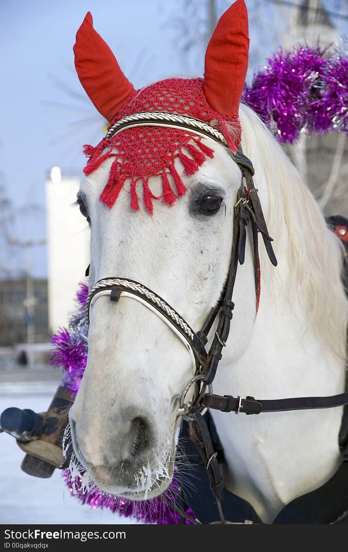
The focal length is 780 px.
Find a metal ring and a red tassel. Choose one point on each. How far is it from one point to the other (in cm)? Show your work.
Metal ring: at (187, 389), depth: about 121.0 cm
Red tassel: at (112, 186), depth: about 123.4 cm
Difference in the image plane: about 33.6 cm
Depth difference = 123.4 - 121.0 = 2.4 cm
Distance = sqrt(difference in the image plane^2 + depth difference^2) = sqrt(33.6^2 + 2.4^2) = 33.7 cm
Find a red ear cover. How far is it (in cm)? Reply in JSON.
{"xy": [100, 71], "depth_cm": 136.6}
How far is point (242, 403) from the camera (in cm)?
133.9
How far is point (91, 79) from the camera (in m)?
1.369
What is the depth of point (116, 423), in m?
1.108
